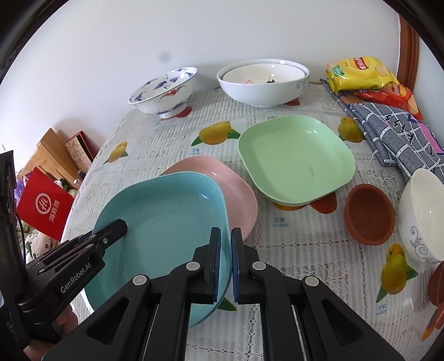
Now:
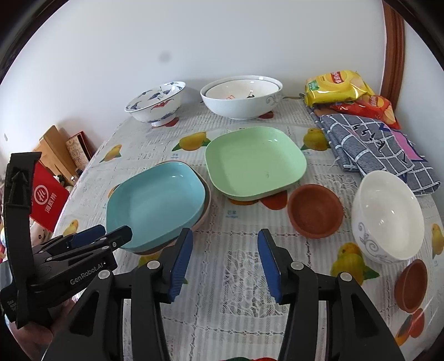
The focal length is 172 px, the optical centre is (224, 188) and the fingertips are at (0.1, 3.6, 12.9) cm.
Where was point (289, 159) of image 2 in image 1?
[335, 155]
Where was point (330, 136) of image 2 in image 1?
[366, 127]
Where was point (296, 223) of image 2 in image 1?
[355, 229]
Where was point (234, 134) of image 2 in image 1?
[266, 124]
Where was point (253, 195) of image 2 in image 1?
[302, 198]
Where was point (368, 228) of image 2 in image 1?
[421, 232]
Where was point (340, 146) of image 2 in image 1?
[378, 139]
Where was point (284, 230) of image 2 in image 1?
[338, 236]
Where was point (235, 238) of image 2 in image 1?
[287, 251]
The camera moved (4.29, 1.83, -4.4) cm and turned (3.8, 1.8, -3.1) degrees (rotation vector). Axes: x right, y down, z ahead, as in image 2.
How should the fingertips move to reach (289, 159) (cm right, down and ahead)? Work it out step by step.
Match in image 1: (335, 155)
Lens distortion: too large to triangulate
Depth ≈ 24.8 cm
Right of the camera ≈ 10.0 cm
Down from the camera ≈ -4.5 cm
From the fingertips = (right, down, depth) − fingertips = (10.0, -4.5, 24.8) − (0.1, 3.6, 12.9) = (9.9, -8.1, 11.9) cm
Between the fingers? no
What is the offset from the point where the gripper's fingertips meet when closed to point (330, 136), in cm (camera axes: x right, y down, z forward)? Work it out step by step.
Match in image 1: (366, 127)
Lens distortion: too large to triangulate
Depth ≈ 25.2 cm
Right of the camera ≈ 18.9 cm
Down from the camera ≈ -9.3 cm
From the fingertips = (right, down, depth) − fingertips = (18.9, -9.3, 25.2) − (0.1, 3.6, 12.9) = (18.8, -12.9, 12.3) cm
Between the fingers? no
